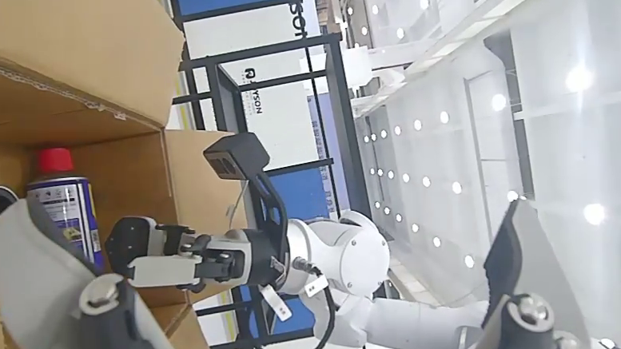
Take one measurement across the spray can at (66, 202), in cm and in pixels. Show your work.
Actual size ≈ 14.3 cm
Opposite edges: (37, 155), (102, 261)
Size in the image = √((102 - 37)² + (261 - 155)²) = 124 px
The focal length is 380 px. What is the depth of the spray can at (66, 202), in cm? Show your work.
Depth = focal length · actual size / size in the image = 380 · 14.3 / 124 = 43.8 cm
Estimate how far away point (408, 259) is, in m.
7.039
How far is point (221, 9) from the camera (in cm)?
336.6
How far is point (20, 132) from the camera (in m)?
0.378
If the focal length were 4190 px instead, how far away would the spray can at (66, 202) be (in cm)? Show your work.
Depth = focal length · actual size / size in the image = 4190 · 14.3 / 124 = 483.2 cm
